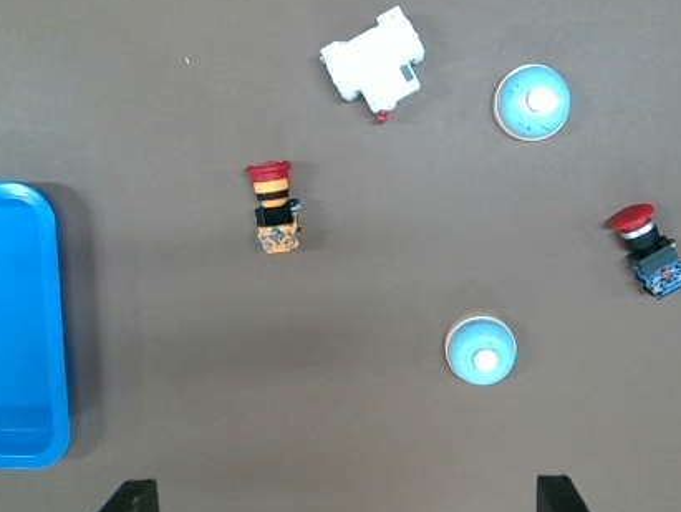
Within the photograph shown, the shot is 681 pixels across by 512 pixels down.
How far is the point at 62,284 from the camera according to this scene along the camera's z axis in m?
0.610

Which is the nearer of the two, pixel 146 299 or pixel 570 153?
pixel 570 153

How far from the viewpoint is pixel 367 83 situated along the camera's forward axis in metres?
0.524

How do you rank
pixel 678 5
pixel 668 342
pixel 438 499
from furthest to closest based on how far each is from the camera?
pixel 438 499
pixel 668 342
pixel 678 5

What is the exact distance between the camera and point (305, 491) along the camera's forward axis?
0.621m

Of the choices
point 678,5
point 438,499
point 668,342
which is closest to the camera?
point 678,5

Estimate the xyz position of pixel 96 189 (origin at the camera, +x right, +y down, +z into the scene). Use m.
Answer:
(-0.217, -0.060, 0.592)

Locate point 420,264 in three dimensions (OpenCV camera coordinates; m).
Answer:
(0.072, 0.007, 0.575)

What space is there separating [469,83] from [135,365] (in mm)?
400

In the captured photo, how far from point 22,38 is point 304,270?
0.317 m

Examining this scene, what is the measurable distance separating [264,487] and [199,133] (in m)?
0.339

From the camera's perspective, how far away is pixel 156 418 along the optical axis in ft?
2.044

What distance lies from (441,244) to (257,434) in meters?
0.251

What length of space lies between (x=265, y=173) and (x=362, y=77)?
0.113m

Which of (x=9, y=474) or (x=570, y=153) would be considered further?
(x=9, y=474)

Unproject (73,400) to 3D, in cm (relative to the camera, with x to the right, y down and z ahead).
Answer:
(-25.2, 13.7, 62.8)

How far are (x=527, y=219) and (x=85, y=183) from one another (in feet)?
1.303

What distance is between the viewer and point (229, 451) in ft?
2.040

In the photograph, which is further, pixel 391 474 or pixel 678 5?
pixel 391 474

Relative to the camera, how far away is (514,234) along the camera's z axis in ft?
1.844

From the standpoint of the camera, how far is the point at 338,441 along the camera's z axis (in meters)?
0.610

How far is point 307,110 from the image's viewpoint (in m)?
0.563

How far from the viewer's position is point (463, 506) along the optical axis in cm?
60.8
